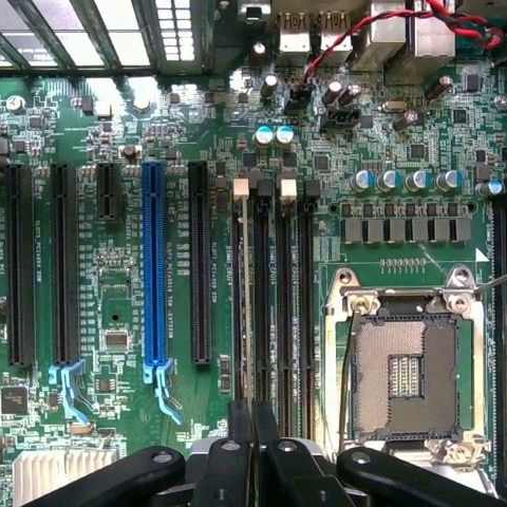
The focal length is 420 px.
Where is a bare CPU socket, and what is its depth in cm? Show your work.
Position in the image: (405, 364)
Endpoints: (405, 317), (405, 437)
Size in the image = 437 - 317 = 120 px
Actual size ~ 5.7 cm
Depth = focal length * actual size / size in the image = 420 * 5.7 / 120 = 19.9 cm
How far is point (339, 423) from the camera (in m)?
0.193
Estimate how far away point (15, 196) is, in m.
0.182
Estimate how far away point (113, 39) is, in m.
0.165
